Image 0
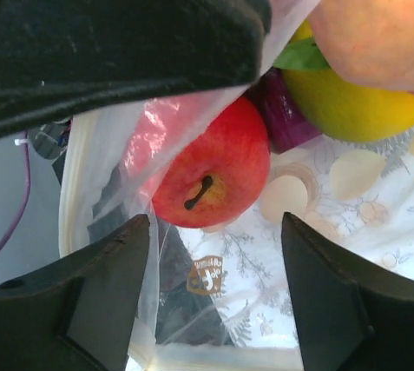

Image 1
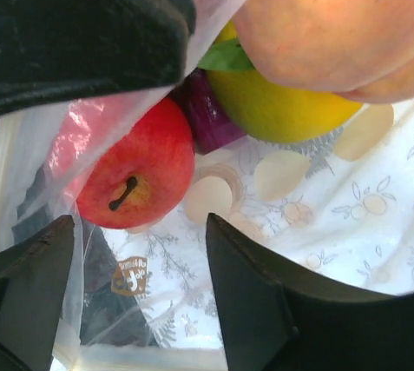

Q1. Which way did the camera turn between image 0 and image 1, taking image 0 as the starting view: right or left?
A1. right

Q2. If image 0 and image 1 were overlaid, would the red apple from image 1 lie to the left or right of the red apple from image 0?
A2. left

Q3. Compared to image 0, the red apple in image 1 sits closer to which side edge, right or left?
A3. left

